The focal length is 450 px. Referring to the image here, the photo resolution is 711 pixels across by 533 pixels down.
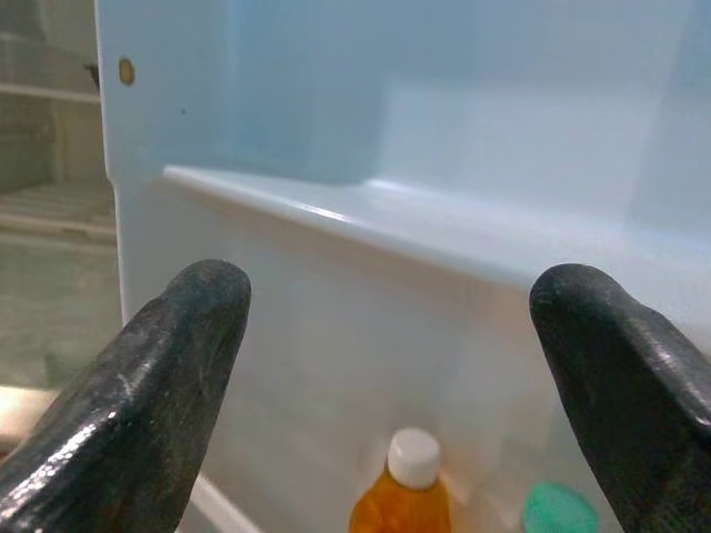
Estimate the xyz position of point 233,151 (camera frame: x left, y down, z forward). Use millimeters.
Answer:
(82, -74, 309)

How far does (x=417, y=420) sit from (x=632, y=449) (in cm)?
19.2

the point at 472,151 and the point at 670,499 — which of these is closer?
the point at 670,499

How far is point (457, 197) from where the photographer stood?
21.6 centimetres

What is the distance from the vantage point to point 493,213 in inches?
8.05

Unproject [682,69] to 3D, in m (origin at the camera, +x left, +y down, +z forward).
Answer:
(-0.114, -0.065, 0.153)

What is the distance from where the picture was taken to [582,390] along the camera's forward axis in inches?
3.26

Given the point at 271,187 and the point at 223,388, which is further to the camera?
the point at 271,187

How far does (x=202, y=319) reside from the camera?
0.244 feet

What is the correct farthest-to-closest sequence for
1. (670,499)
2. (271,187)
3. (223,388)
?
(271,187) > (223,388) > (670,499)

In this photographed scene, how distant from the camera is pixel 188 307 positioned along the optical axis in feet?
0.242

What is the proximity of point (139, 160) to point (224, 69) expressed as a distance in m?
0.080

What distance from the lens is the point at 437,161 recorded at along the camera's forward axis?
8.69 inches

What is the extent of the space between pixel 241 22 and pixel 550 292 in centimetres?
26.9

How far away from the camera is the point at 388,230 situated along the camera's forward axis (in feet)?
0.632

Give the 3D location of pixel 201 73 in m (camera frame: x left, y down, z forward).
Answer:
(0.095, -0.117, 0.283)

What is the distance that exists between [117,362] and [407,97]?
20.1 centimetres

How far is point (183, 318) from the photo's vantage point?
0.233 ft

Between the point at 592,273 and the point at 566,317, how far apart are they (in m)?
0.011

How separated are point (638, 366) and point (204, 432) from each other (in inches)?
2.79

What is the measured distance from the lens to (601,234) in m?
0.176

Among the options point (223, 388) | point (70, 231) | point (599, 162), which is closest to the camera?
point (223, 388)
